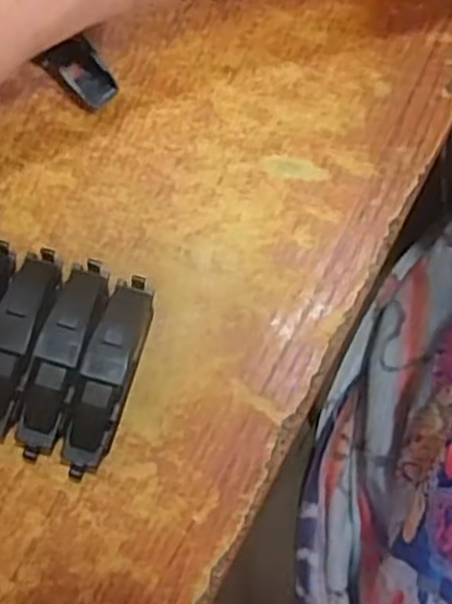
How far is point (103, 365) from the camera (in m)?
0.30
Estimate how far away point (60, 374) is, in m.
0.30
